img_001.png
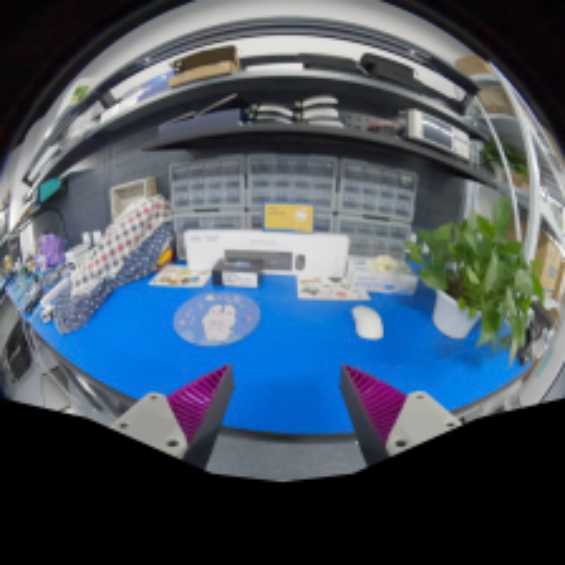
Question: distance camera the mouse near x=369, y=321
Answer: 46.2 cm

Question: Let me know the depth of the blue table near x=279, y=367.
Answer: 38.8 cm

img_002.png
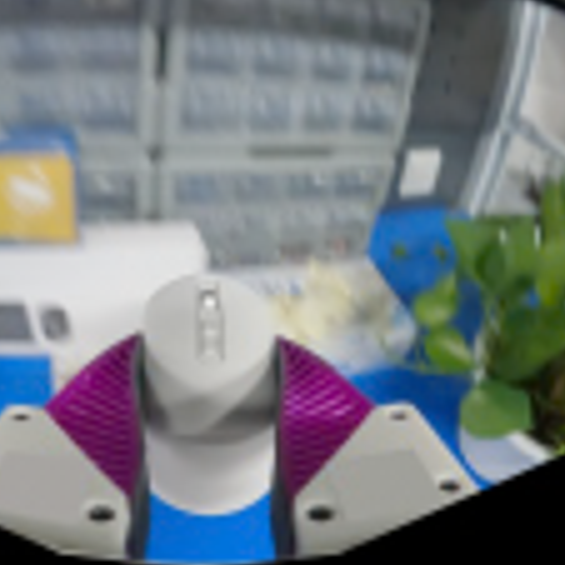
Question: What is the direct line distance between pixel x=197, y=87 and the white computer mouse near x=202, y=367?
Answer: 30.1 cm

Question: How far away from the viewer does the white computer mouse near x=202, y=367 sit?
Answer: 13.3 cm

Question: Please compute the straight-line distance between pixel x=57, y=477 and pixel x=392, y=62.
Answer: 46.2 cm

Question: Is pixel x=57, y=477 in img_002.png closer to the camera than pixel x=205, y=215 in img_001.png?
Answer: yes

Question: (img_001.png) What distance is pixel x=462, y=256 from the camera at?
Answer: 35.0 cm

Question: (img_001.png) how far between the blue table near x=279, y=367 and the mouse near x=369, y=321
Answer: 22.5 cm

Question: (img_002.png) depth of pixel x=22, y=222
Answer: 30.8 cm

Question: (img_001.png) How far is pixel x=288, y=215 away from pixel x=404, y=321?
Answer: 43.6 cm

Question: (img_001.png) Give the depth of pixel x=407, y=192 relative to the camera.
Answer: 60.9 cm

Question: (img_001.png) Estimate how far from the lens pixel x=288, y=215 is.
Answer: 62.3 cm

